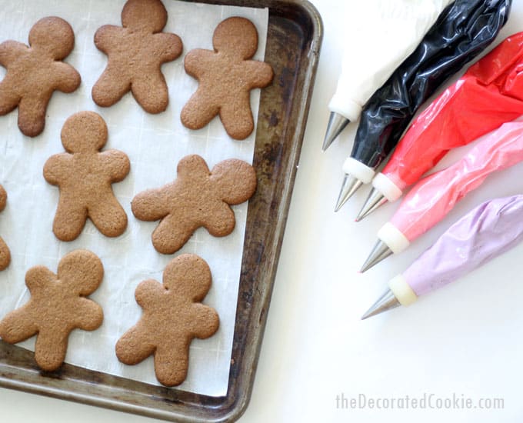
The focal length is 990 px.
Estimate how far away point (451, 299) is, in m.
0.684
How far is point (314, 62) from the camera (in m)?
0.670
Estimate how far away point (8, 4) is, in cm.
69.6
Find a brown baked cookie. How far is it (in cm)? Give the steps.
Location: (170, 318)
Edges: (156, 377), (196, 255)
Apparent span = √((196 - 156)² + (377 - 255)²) = 128 px
Real span ≈ 8.7 cm
Distance = focal length · real span / apparent span = 990 · 8.7 / 128 = 67.3 cm
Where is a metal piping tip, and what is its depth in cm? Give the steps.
Location: (382, 304)
Edges: (361, 318), (395, 297)
Apparent span = √((395 - 361)² + (318 - 297)²) = 40 px
Real span ≈ 2.7 cm
Distance = focal length · real span / apparent span = 990 · 2.7 / 40 = 66.8 cm
